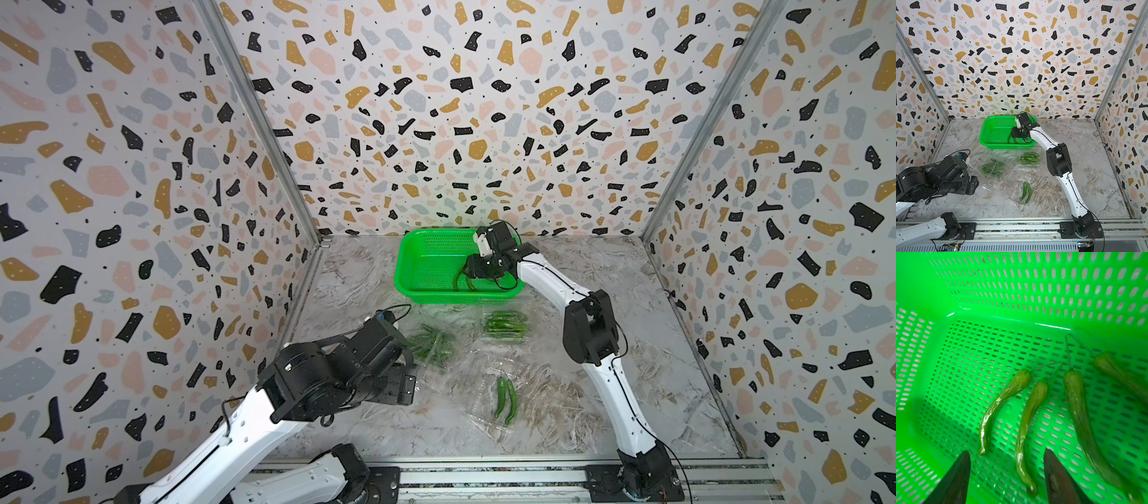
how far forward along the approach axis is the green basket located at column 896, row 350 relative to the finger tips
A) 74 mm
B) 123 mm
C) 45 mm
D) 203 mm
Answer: B
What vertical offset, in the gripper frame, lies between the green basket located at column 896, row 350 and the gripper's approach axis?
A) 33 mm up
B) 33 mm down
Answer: A
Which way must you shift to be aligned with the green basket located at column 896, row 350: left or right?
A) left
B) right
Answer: A
